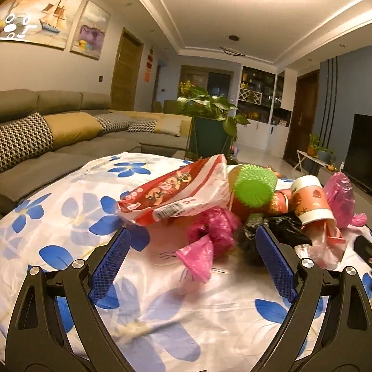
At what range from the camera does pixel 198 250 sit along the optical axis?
156mm

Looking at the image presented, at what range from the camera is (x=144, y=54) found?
287.6 centimetres

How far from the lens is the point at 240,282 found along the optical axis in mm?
160

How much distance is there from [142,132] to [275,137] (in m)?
3.564

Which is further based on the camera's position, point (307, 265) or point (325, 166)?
point (325, 166)

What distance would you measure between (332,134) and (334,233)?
2976mm

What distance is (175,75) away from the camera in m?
4.305

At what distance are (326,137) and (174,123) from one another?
2521 mm

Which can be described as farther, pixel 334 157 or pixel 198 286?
pixel 334 157

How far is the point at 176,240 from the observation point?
21.6 centimetres

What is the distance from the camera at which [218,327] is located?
0.364ft

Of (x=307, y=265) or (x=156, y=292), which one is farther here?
(x=156, y=292)

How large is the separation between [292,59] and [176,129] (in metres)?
3.322

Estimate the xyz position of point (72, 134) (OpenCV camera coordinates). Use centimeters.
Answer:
(-94.9, -41.2, 118.1)

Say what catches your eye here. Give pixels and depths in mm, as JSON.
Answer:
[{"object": "flowered cloth", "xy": [60, 217], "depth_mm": 185}, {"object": "snack bag", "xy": [177, 191], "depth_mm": 220}]

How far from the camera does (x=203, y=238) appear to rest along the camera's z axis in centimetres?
16.9

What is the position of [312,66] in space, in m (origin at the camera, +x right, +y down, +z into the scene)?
(2.712, -2.593, 2.333)

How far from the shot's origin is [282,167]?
302.9cm
